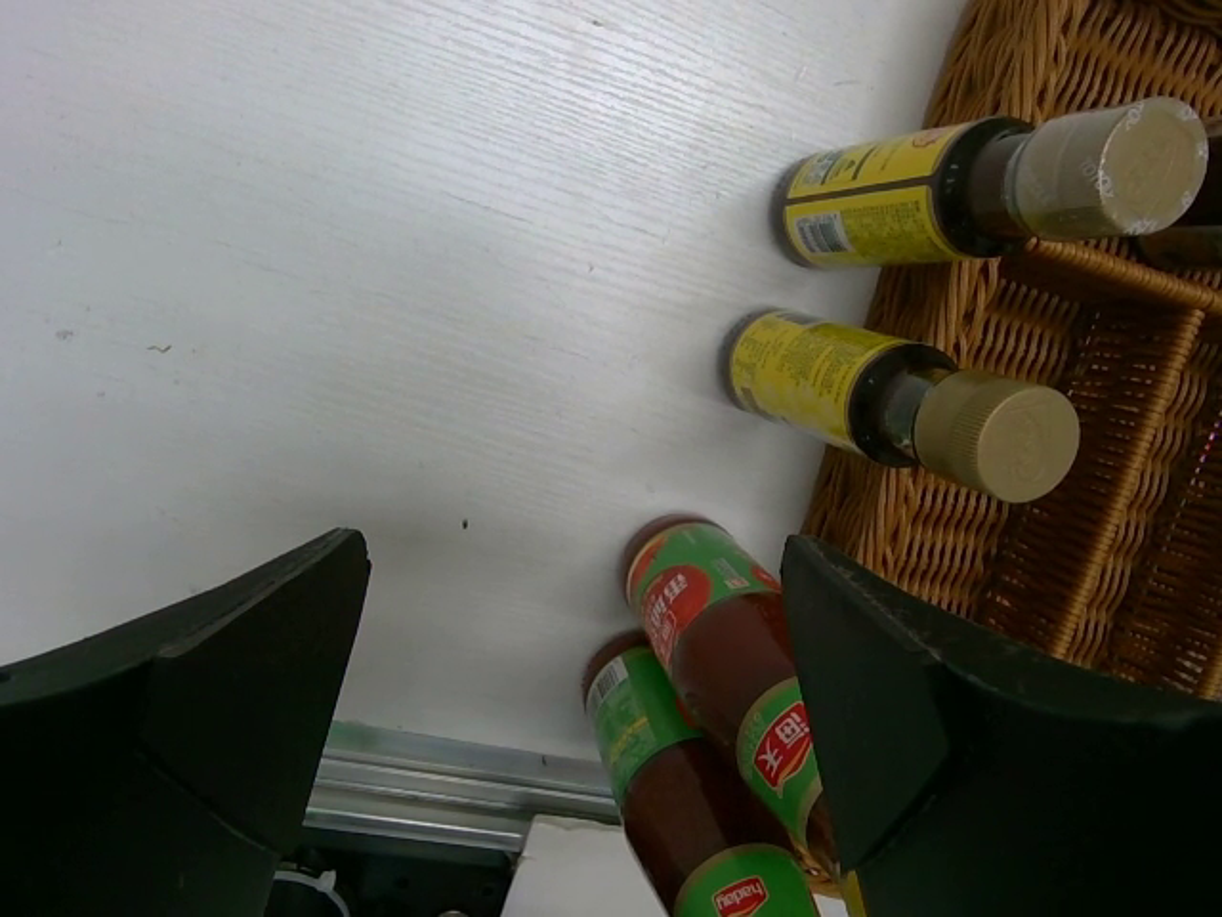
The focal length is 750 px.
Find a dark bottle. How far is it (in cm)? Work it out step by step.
Position in the image: (974, 190)
Edge pixels: (979, 121), (999, 255)
Size in pixels = √((999 − 979)² + (255 − 121)²) = 135 px
Physical size ≈ 3.6 cm
Distance = focal length × physical size ÷ size in pixels = 750 × 3.6 ÷ 135 = 20.0 cm
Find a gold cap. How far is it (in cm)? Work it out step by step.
Position in the image: (999, 434)
Edge pixels: (975, 487), (1017, 382)
Size in pixels = √((1017 − 975)² + (487 − 382)²) = 113 px
Physical size ≈ 2.5 cm
Distance = focal length × physical size ÷ size in pixels = 750 × 2.5 ÷ 113 = 16.6 cm
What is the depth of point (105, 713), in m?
0.073
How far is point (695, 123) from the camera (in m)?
0.283
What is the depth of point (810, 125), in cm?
29.2
